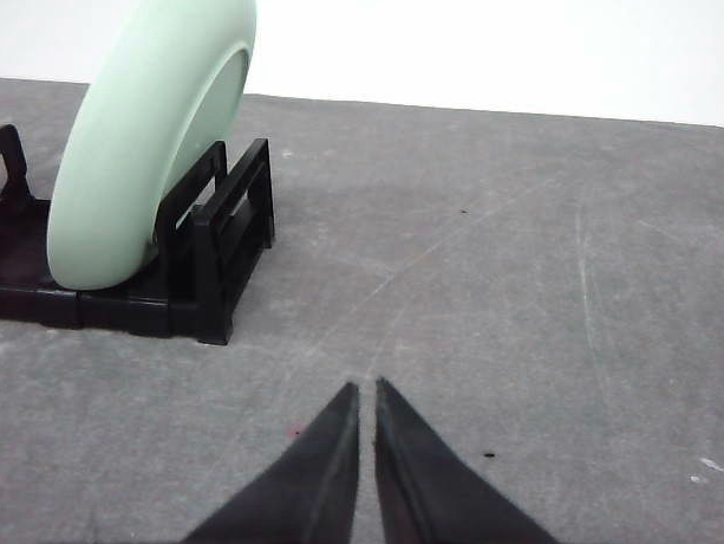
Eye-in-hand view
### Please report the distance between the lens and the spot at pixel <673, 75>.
It's about 64 centimeters away.

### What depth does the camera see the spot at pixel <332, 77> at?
68 centimeters from the camera.

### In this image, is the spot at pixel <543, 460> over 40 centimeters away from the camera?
Nope

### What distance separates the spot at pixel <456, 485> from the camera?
About 8 centimeters.

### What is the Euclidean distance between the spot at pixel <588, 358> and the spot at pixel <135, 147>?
Looks like 26 centimeters.

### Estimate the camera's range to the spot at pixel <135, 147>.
That's 22 centimeters.

